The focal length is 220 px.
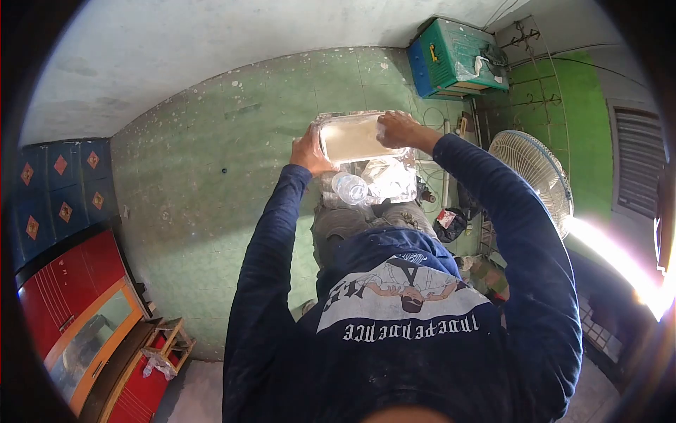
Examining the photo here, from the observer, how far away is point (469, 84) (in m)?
0.910

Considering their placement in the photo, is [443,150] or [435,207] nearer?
[443,150]

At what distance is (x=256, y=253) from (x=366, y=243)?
20.2 cm

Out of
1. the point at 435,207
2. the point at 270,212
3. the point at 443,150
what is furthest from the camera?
the point at 435,207

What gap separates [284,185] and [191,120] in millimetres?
1311

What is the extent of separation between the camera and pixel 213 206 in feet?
4.139

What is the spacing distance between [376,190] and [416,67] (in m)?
1.055

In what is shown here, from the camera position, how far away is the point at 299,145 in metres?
0.463

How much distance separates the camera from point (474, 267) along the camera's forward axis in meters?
1.553

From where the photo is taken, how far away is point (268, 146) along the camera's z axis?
3.996 feet

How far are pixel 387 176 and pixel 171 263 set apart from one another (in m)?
1.667

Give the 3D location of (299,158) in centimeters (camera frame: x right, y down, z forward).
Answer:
(-9.0, -12.9, 44.6)

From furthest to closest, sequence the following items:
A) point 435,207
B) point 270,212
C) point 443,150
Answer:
point 435,207 > point 270,212 > point 443,150

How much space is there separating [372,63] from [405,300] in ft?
4.627

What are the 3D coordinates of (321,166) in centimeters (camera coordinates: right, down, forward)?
(-4.5, -11.3, 46.1)

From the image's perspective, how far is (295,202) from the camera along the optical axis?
1.398 ft

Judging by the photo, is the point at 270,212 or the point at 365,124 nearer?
the point at 270,212

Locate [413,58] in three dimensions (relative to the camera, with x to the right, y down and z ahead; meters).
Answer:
(0.459, -1.024, 1.056)

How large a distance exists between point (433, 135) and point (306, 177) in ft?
0.895

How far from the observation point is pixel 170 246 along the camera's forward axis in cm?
124.2

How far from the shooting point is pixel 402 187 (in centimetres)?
64.5

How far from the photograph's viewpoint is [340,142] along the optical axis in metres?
0.618
